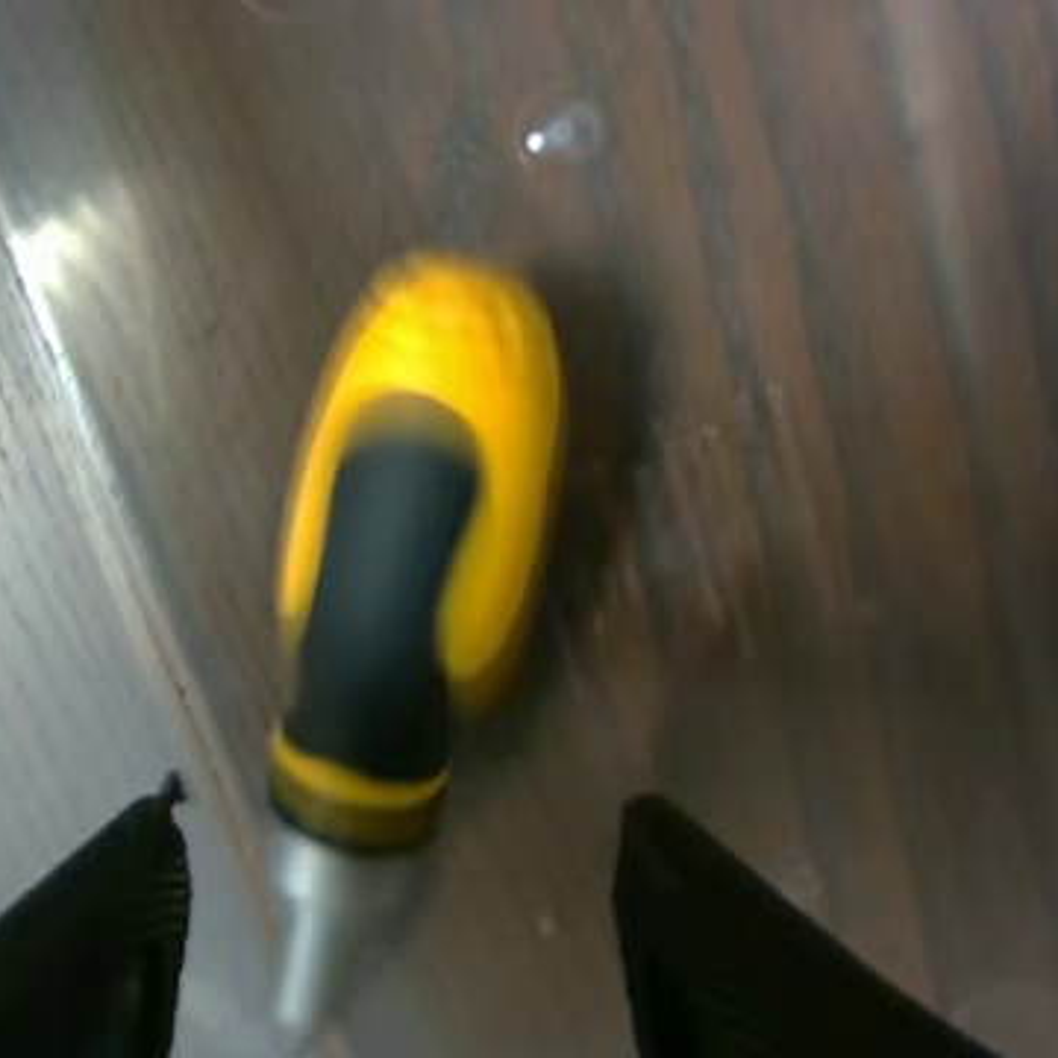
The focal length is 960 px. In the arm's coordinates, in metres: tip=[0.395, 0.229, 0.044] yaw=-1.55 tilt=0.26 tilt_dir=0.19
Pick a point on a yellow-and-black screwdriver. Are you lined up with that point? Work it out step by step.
Yellow-and-black screwdriver: at (421, 489)
Spot straight below the gripper: (405, 771)
Error right in the picture ~ 0.002 m
Error up in the picture ~ 0.036 m
Picture right, in the arm's axes = (cos(yaw), sin(yaw)) = (cos(-1.55), sin(-1.55)) = (0.021, -1.000)
Picture up, in the arm's axes = (-sin(yaw), cos(yaw)) = (1.000, 0.021)
Move = error right * picture right + error up * picture up = 0.002 * (0.021, -1.000) + 0.036 * (1.000, 0.021) = (0.036, -0.001) m
New position = tip + move = (0.395, 0.229) + (0.036, -0.001) = (0.431, 0.228) m
Length of the move = sqrt(0.036**2 + (-0.001)**2) = 0.036 m
Lined up (within 0.02 m)? 0.036 >= 0.02, so no
